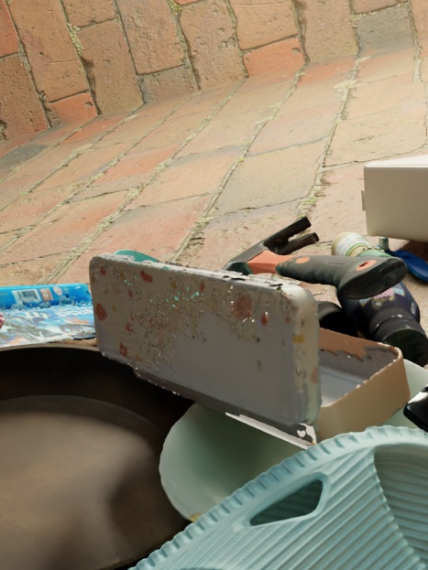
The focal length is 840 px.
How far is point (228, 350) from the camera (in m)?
0.475
